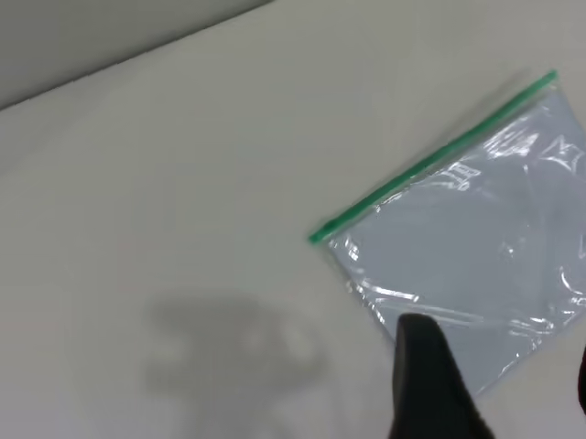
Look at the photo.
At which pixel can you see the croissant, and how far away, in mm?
Can't see any croissant

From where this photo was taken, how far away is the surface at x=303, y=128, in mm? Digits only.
620

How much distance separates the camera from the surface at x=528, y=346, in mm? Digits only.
593

